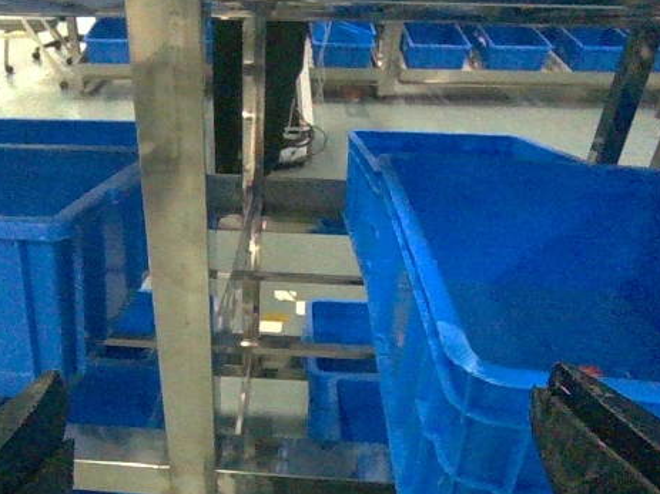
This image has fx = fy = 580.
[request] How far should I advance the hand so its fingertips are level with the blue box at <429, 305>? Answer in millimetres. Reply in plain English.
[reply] Moving straight along its axis, the tool tip reaches the level of the blue box at <429, 305> after 207 millimeters.
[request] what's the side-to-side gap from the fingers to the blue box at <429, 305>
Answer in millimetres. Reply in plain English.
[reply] The lateral move that lines the hand up with the blue box at <429, 305> is 97 millimeters right.
